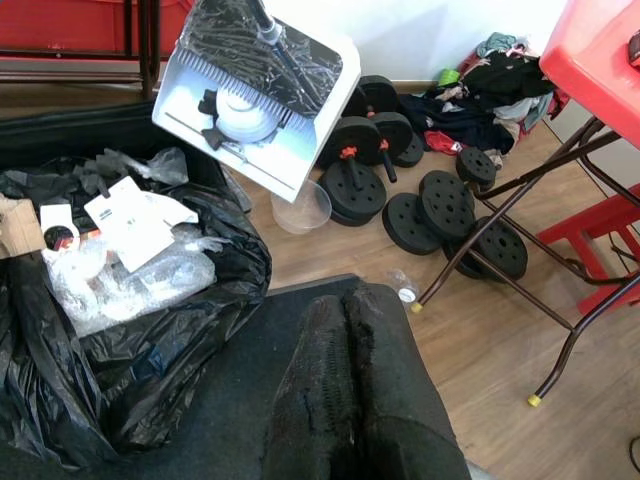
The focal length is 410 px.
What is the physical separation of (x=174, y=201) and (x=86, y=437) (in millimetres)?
398

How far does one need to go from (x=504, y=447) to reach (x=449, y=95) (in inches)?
47.53

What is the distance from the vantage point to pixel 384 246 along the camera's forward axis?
1.189 meters

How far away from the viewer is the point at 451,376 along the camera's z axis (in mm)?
1059

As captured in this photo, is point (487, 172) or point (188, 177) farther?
point (487, 172)

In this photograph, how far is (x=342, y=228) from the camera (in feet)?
3.818

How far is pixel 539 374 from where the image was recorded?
3.871ft

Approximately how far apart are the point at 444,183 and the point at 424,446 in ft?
4.477

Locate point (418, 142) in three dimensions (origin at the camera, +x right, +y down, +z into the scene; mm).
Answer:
(323, -346, 1453)

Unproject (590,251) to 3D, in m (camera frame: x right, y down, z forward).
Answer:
(0.869, 0.041, 1.345)

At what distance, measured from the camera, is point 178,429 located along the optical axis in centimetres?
74.5

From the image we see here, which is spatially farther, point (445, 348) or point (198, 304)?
point (445, 348)

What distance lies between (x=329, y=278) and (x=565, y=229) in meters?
0.924

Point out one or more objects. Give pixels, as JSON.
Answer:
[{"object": "white plastic dustpan", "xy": [254, 91]}]

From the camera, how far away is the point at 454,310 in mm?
1178

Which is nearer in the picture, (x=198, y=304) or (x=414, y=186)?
(x=198, y=304)

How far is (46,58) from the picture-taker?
0.818 metres

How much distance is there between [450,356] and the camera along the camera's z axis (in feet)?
3.576
